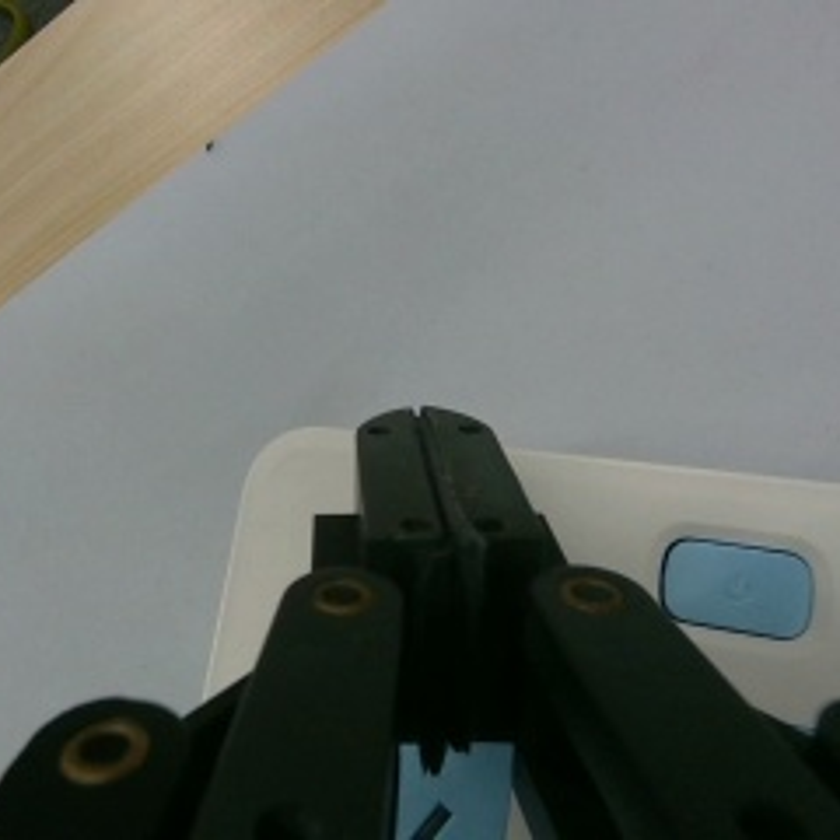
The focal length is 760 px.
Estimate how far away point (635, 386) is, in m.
0.139
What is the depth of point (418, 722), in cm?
7.9
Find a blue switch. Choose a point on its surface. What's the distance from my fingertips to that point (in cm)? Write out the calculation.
Where the fingertips would meet: at (421, 471), depth ≈ 11.4 cm
Blue switch: at (736, 586), depth ≈ 9.9 cm
Ahead = object depth - fingertip depth = 9.9 - 11.4 = -1.5 cm
Right of the fingertips ≈ 4.0 cm
Down from the fingertips ≈ 1.4 cm
Straight-line distance = √(ahead² + right² + down²) = √((-1.5)² + 4.0² + 1.4²) = 4.5 cm
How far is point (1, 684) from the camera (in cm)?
16.5
